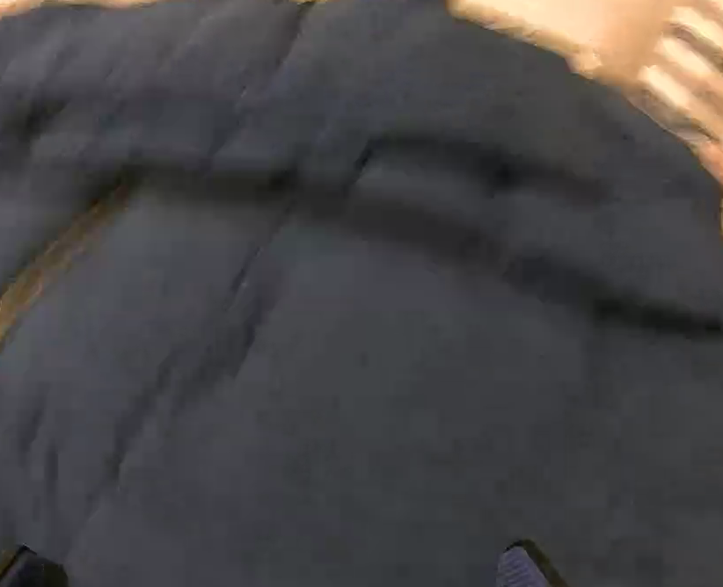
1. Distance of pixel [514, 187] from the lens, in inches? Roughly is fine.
8 inches
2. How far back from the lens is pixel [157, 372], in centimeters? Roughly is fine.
13 centimeters
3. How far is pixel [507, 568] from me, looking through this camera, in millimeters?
101 millimeters
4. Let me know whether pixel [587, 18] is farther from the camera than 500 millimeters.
Yes
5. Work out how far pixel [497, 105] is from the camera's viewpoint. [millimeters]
209 millimeters
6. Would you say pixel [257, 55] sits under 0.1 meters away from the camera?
No
